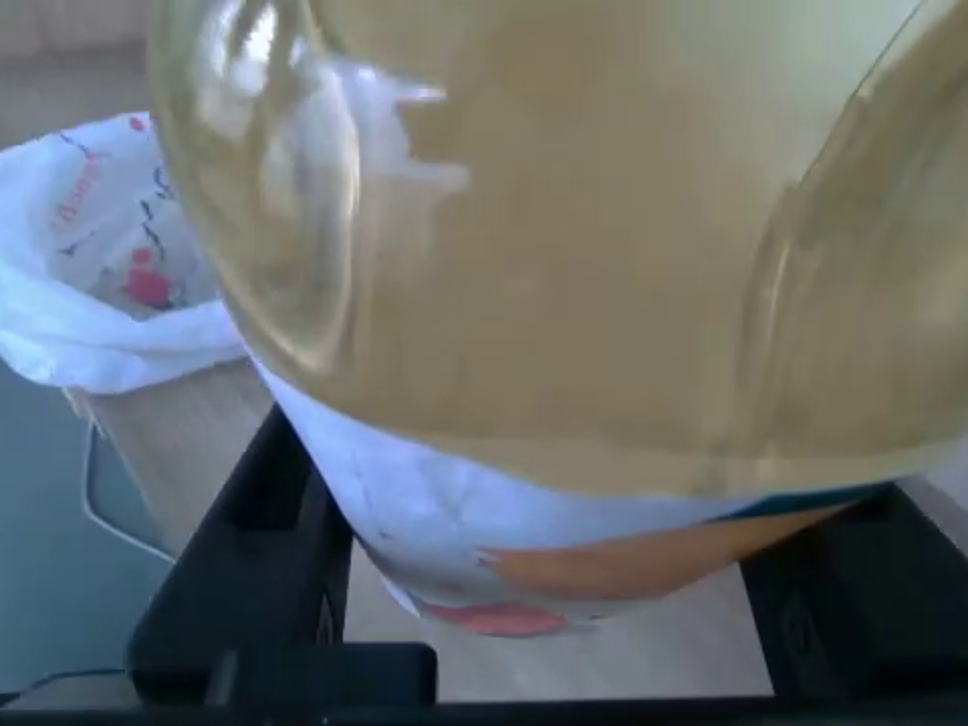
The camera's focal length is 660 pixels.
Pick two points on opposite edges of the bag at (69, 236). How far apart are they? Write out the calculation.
Physical size ≈ 18.0 cm
Endpoints: (34, 140), (125, 390)
Size in the image = √((125 − 34)² + (390 − 140)²) = 266 px
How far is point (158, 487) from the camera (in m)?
0.431
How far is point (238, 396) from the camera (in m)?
0.489
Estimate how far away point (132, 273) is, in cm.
55.2
